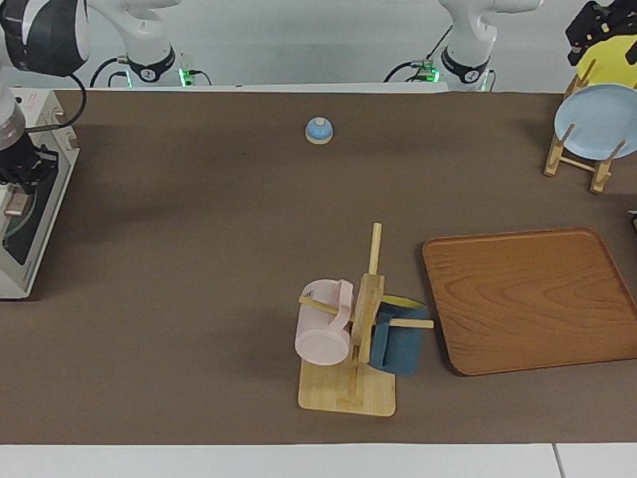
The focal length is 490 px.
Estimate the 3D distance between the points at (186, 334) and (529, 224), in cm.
71.6
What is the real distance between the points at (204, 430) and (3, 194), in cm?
50.4
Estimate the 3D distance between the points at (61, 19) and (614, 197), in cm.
110.1
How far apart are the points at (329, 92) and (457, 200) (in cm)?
42.2
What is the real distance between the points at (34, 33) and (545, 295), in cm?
93.5
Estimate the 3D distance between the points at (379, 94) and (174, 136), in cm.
51.3
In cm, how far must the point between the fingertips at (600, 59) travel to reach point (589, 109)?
35.0
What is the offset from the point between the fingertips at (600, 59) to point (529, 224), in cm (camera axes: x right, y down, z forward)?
1.7, 26.8, 27.6
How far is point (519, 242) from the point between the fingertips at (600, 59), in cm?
39.1
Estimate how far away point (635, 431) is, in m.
0.80
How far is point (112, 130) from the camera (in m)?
1.16
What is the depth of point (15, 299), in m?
0.90
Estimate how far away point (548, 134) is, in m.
1.17
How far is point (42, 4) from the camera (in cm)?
61.5
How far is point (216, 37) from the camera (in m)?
1.85
